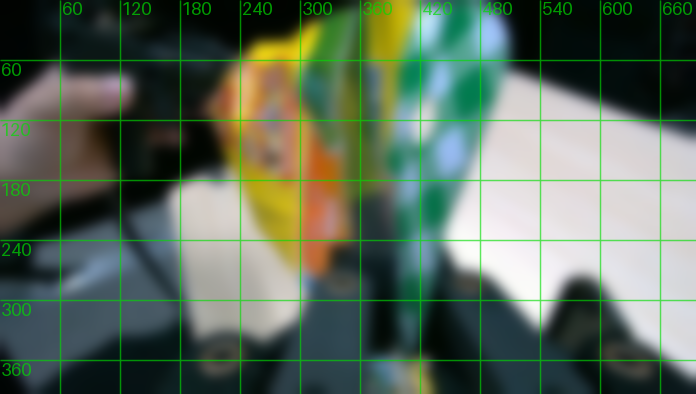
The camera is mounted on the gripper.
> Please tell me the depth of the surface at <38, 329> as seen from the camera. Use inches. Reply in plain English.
Close to 44.0 inches.
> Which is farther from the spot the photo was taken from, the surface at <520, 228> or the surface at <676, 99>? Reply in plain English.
It's the surface at <676, 99>.
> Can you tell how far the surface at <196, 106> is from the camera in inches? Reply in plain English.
The depth is 10.4 inches.
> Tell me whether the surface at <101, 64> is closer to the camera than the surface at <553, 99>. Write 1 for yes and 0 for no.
1
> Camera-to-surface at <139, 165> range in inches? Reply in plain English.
11.0 inches from the camera.
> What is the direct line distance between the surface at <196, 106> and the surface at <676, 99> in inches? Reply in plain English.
They're about 76.1 inches apart.
